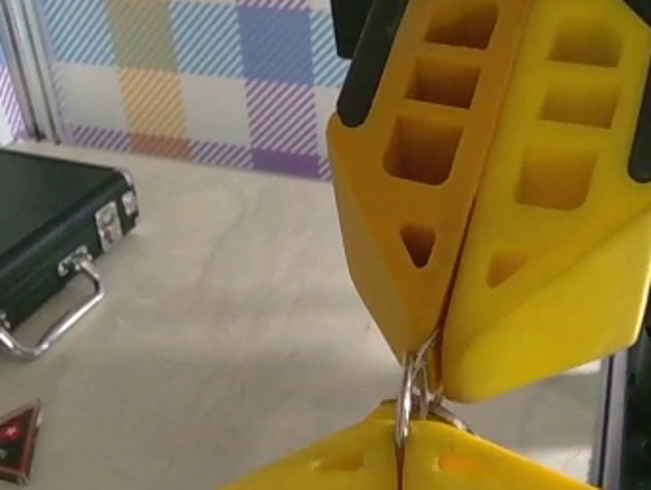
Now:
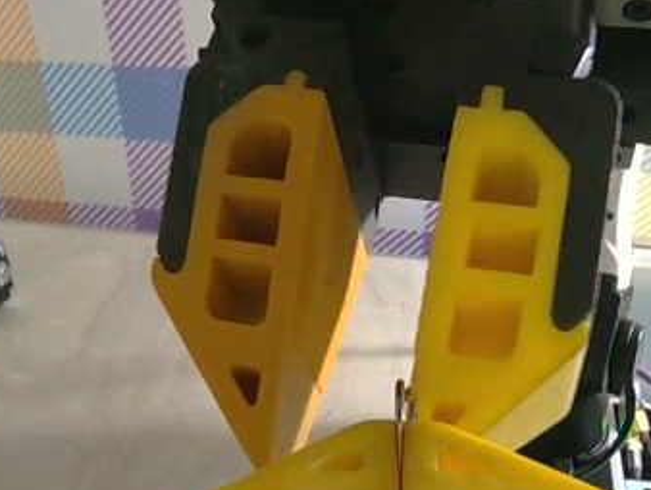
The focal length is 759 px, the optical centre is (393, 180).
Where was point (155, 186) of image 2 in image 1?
[273, 126]
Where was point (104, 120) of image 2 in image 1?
[226, 60]
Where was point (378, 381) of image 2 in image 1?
hidden
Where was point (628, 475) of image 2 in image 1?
out of view
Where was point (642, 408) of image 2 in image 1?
out of view
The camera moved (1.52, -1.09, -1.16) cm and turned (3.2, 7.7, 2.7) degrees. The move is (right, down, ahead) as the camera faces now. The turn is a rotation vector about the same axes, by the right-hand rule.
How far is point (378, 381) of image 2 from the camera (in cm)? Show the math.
In image 1: hidden, so can't triangulate
Estimated depth ≈ 60.8 cm
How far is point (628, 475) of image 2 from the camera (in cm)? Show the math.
In image 1: out of view, so can't triangulate
Estimated depth ≈ 52.8 cm
